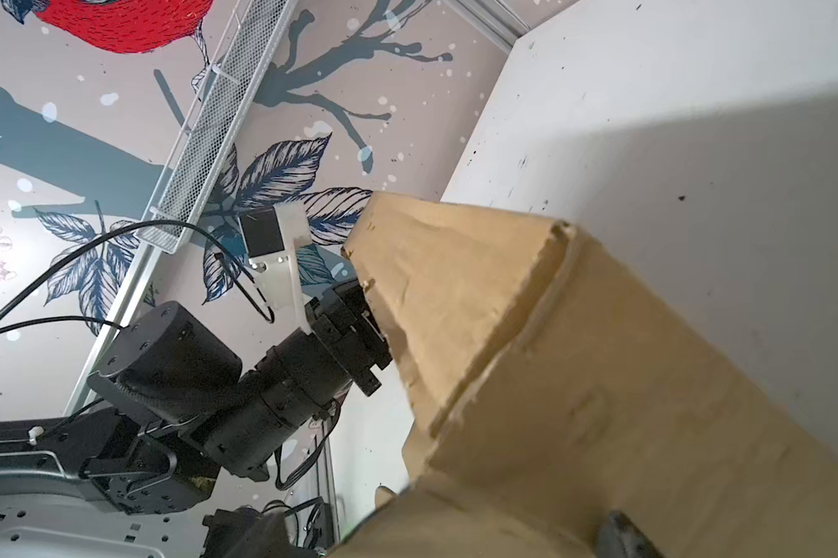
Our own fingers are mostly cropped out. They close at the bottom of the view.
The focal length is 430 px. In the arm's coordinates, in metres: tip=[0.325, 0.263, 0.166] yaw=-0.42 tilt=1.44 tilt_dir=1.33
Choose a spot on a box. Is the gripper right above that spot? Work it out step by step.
Box: pixel (581, 411)
Spot straight below the gripper: (439, 533)
Gap right in the picture ≈ 0.037 m
Gap up in the picture ≈ 0.012 m
Picture right, in the arm's axes = (cos(yaw), sin(yaw)) = (cos(-0.42), sin(-0.42)) = (0.913, -0.408)
Picture up, in the arm's axes = (-sin(yaw), cos(yaw)) = (0.408, 0.913)
Move = gap right × picture right + gap up × picture up = 0.037 × (0.913, -0.408) + 0.012 × (0.408, 0.913) = (0.039, -0.004) m
New position = tip + move = (0.325, 0.263) + (0.039, -0.004) = (0.364, 0.259) m
Length of the move = √(0.039² + (-0.004)²) = 0.039 m
Lined up (within 0.02 m)? 0.039 ≥ 0.02, so no
